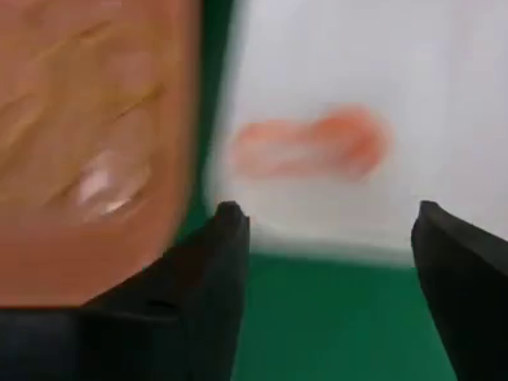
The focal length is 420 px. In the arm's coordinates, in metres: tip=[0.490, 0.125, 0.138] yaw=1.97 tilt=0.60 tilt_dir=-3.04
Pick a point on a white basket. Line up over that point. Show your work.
White basket: at (456, 70)
Spot straight below the gripper: (268, 235)
Offset right in the picture ≈ 0.111 m
Offset up in the picture ≈ 0.096 m
Picture right, in the arm's axes = (cos(yaw), sin(yaw)) = (cos(1.97), sin(1.97)) = (-0.389, 0.921)
Picture up, in the arm's axes = (-sin(yaw), cos(yaw)) = (-0.921, -0.389)
Move = offset right * picture right + offset up * picture up = 0.111 * (-0.389, 0.921) + 0.096 * (-0.921, -0.389) = (-0.132, 0.065) m
Goal = tip + move = (0.490, 0.125) + (-0.132, 0.065) = (0.358, 0.190) m
Distance to move = sqrt((-0.132)^2 + 0.065^2) = 0.147 m
Already lined up (within 0.02 m)? 0.147 >= 0.02, so no
